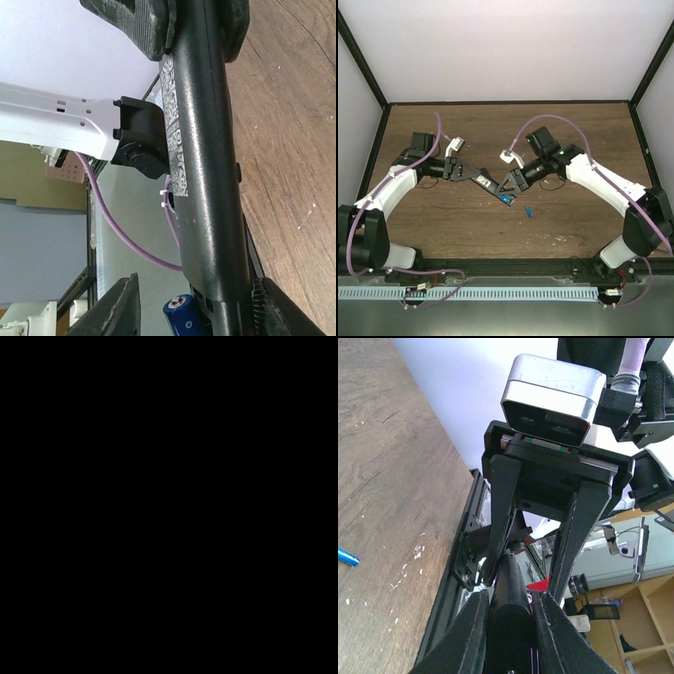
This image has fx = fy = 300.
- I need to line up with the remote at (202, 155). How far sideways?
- Close to 0.002m to the left.
